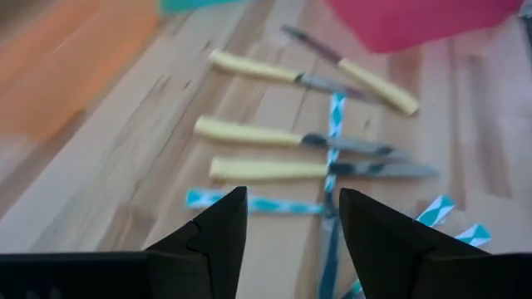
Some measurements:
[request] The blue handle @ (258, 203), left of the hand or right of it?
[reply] left
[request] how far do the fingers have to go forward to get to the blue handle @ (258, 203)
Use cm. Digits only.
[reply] 11.0
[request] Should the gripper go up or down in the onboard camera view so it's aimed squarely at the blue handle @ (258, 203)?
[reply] down
